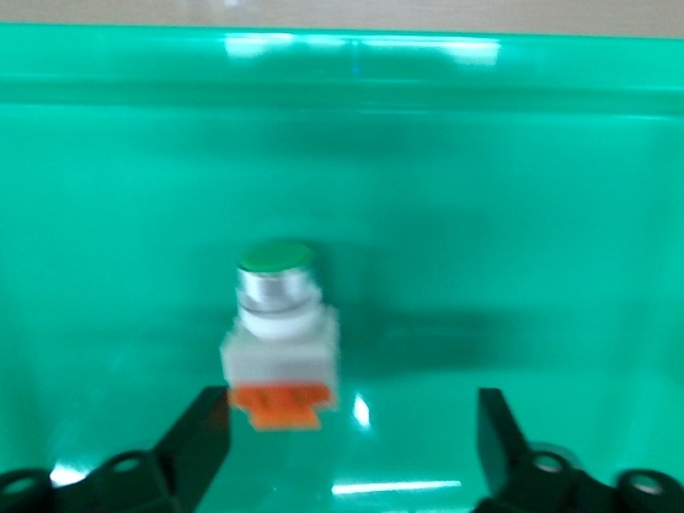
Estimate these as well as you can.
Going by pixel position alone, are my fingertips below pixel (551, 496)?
No.
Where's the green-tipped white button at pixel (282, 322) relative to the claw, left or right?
For the green-tipped white button at pixel (282, 322), it's left.
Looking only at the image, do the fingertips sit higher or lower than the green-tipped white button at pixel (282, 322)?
The fingertips are lower in the image.
